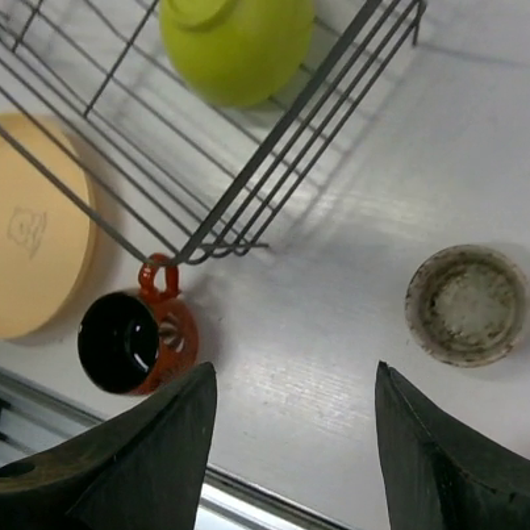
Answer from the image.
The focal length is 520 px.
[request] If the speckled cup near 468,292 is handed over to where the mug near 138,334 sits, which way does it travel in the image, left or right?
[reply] left
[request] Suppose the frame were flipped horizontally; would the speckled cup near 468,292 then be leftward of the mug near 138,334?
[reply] yes
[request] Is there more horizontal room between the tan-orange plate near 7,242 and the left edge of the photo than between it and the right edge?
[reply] no
